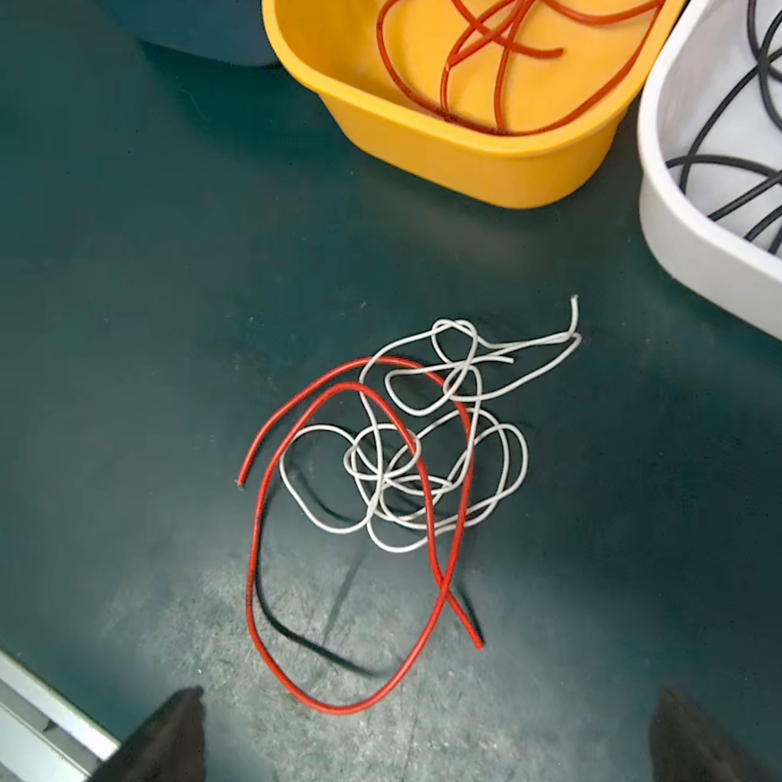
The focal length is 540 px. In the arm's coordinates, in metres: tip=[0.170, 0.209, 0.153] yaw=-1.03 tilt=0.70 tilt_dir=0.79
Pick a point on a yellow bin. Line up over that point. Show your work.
Yellow bin: at (463, 158)
Going straight down, the gripper lands at: (485, 614)
Error right in the image ≈ -0.001 m
Error up in the image ≈ 0.175 m
Image right, in the arm's axes = (cos(yaw), sin(yaw)) = (cos(-1.03), sin(-1.03)) = (0.515, -0.857)
Image up, in the arm's axes = (-sin(yaw), cos(yaw)) = (0.857, 0.515)
Move = error right × image right + error up × image up = -0.001 × (0.515, -0.857) + 0.175 × (0.857, 0.515) = (0.149, 0.091) m
Goal = tip + move = (0.170, 0.209) + (0.149, 0.091) = (0.319, 0.300) m
Length of the move = √(0.149² + 0.091²) = 0.175 m
Lined up before moving (within 0.02 m)? 0.175 ≥ 0.02, so no
